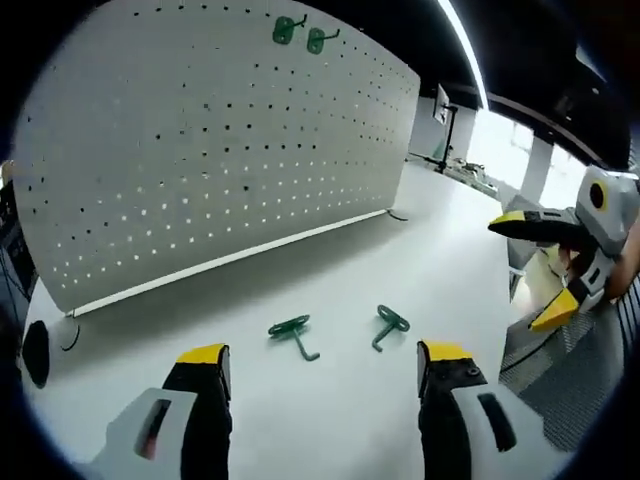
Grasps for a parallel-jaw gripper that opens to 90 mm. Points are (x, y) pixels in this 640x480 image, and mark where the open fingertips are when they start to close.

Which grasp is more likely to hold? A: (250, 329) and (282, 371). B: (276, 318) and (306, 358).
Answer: B

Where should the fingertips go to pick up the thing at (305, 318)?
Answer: [[284, 354], [290, 312]]

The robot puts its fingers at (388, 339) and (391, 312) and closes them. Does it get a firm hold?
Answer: Yes

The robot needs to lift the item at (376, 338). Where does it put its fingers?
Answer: [[389, 349], [391, 304]]

